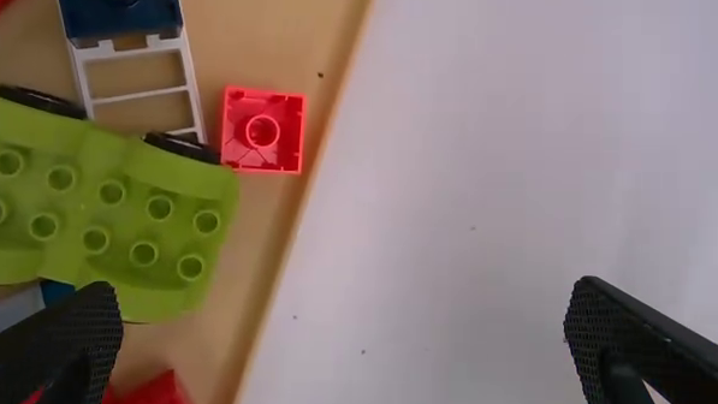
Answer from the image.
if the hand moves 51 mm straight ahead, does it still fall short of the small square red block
yep
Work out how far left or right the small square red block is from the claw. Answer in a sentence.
The left-right offset of the small square red block with respect to the end effector is 33 mm to the left.
